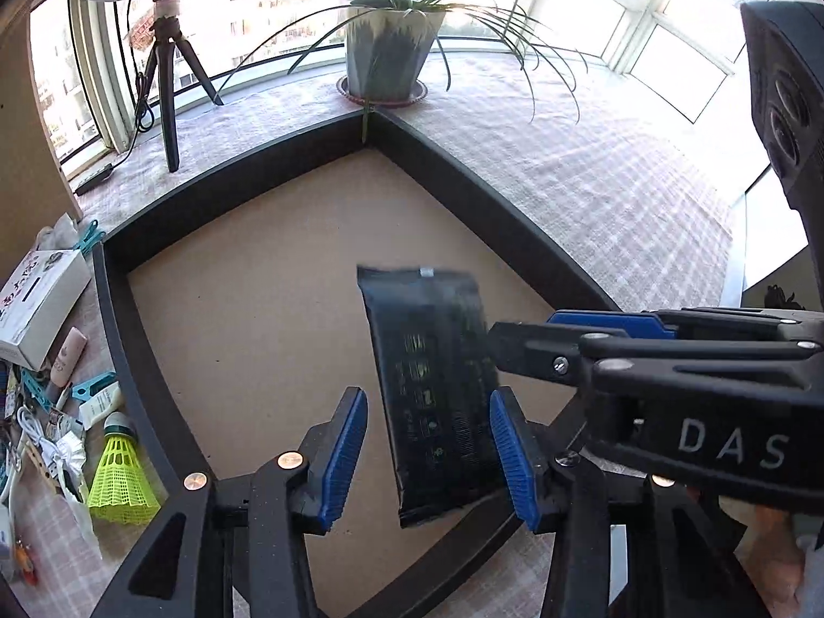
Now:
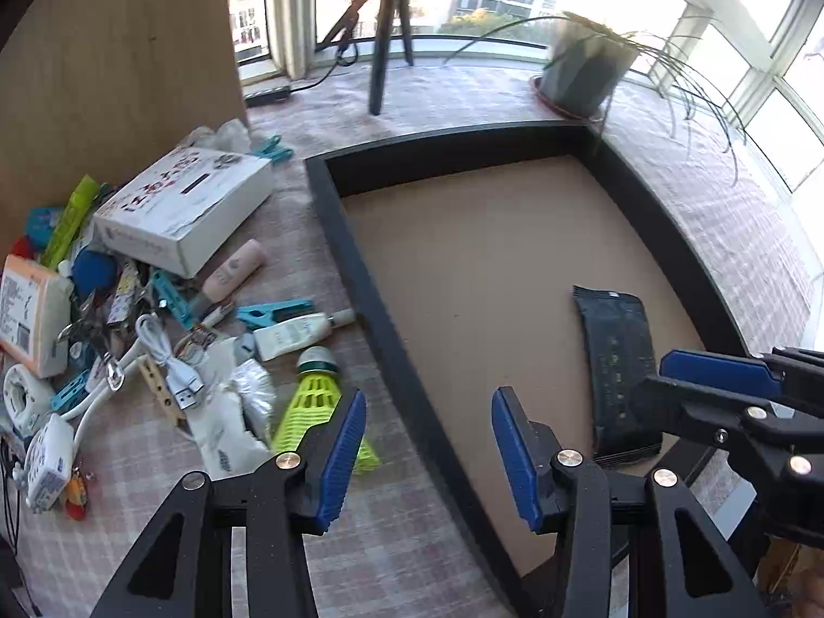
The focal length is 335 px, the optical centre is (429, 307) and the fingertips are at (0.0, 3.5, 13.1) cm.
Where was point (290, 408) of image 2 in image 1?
[100, 467]
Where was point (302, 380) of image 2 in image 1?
[107, 442]
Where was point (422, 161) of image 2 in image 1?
[206, 203]
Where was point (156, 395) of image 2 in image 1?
[40, 470]
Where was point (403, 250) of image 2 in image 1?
[188, 301]
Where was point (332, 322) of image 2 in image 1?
[121, 389]
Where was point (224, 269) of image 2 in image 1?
[59, 357]
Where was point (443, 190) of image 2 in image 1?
[229, 226]
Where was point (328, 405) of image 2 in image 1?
[121, 463]
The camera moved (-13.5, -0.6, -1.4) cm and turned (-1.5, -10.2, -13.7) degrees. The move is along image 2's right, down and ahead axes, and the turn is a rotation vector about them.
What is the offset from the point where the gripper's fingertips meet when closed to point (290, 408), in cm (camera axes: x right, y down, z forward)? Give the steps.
Same point in image 1: (100, 467)
Lens distortion: too large to triangulate
Estimated depth ≈ 17.0 cm
Right of the camera ≈ -7.8 cm
Down from the camera ≈ 5.7 cm
Offset = (right, down, depth) - fingertips = (-7.8, 5.7, 17.0) - (0.0, 3.5, 13.1) = (-7.8, 2.2, 3.9) cm
Between the fingers? no
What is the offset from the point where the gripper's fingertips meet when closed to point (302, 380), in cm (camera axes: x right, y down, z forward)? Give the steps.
Same point in image 1: (107, 442)
Lens distortion: too large to triangulate
Estimated depth ≈ 18.9 cm
Right of the camera ≈ -7.7 cm
Down from the camera ≈ 4.4 cm
Offset = (right, down, depth) - fingertips = (-7.7, 4.4, 18.9) - (0.0, 3.5, 13.1) = (-7.7, 0.9, 5.8) cm
Between the fingers? no
